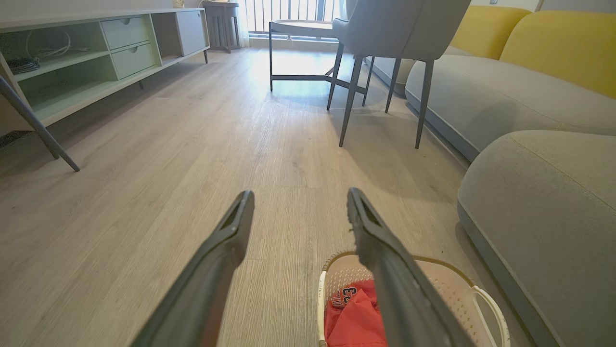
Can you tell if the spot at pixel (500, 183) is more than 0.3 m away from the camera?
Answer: Yes
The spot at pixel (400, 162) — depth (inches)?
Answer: 41 in
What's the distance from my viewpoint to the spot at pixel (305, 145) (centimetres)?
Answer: 115 cm
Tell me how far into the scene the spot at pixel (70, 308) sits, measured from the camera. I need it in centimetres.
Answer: 50 cm
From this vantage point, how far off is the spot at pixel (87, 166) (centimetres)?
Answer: 96 cm
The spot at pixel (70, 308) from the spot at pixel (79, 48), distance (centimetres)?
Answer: 136 cm
